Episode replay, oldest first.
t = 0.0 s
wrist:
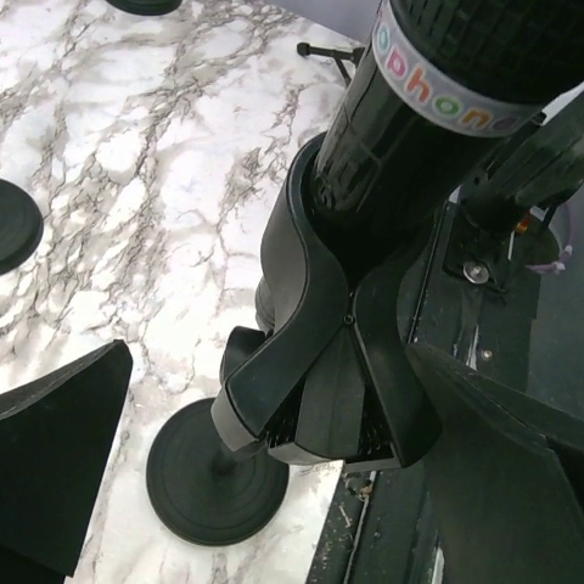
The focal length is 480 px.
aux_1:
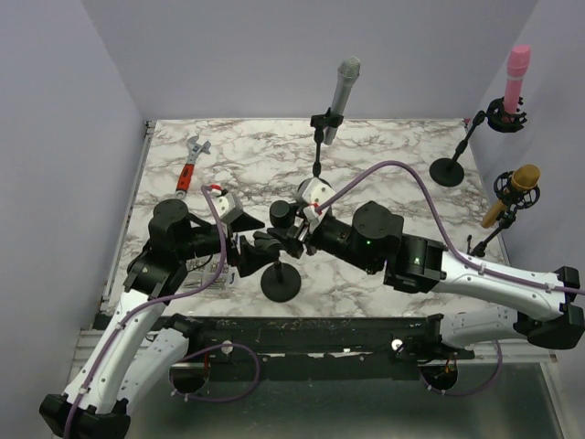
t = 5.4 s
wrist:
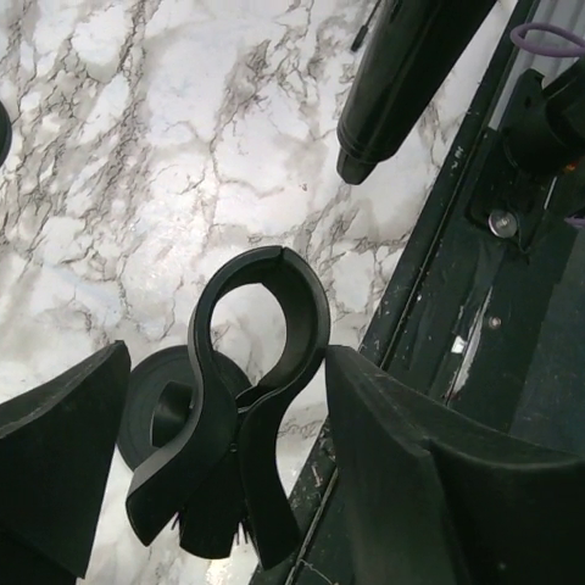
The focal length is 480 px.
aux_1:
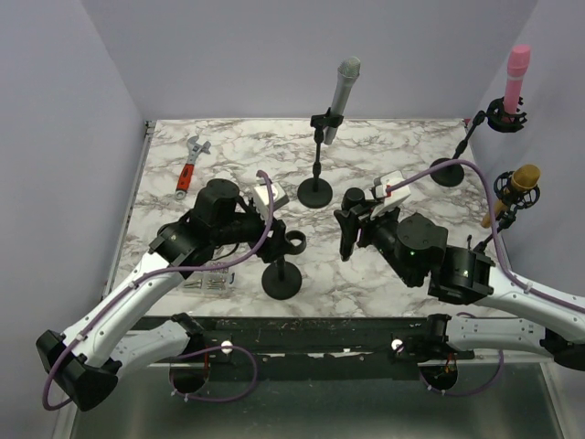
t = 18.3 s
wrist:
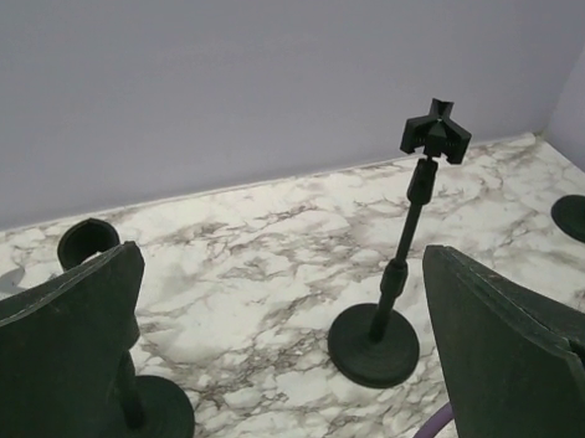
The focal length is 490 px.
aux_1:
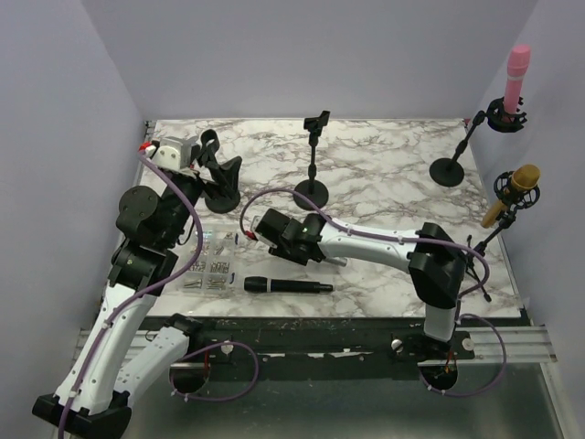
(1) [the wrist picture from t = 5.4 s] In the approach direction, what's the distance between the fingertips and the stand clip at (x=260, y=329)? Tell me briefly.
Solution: Approx. 15.2 cm.
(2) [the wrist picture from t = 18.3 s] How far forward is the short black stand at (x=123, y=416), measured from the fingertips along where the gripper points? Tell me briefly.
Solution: 6.0 cm forward.
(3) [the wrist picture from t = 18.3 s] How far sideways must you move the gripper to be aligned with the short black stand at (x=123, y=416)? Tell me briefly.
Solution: Just about 17.5 cm to the left.
